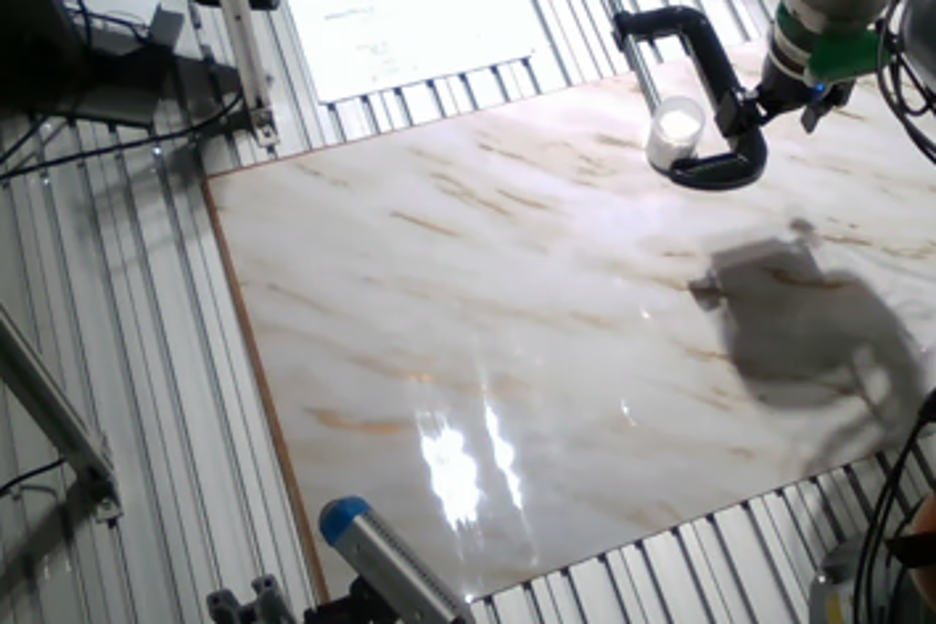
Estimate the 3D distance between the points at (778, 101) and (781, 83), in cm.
4.6
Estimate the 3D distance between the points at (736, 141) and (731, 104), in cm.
6.6
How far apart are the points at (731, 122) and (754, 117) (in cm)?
3.0
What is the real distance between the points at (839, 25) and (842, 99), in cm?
20.8
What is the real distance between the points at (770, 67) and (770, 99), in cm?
4.3
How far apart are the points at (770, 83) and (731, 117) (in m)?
0.057
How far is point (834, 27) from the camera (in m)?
1.102
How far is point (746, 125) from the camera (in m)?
1.275
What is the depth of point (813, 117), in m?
1.326
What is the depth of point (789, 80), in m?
1.198
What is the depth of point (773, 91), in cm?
123.5
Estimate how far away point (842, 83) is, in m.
1.274
